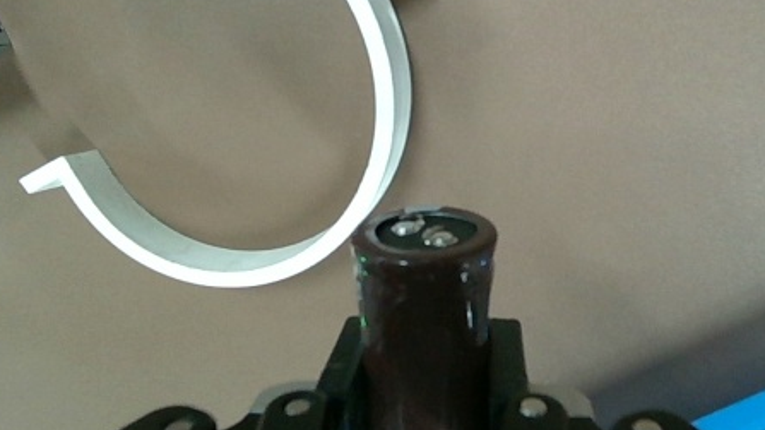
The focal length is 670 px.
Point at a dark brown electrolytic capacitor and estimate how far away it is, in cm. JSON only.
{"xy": [423, 259], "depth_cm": 12.5}
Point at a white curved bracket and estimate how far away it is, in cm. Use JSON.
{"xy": [137, 233], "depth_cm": 29.0}
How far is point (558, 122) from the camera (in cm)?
26.7
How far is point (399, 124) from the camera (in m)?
0.264
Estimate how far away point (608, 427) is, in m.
0.290
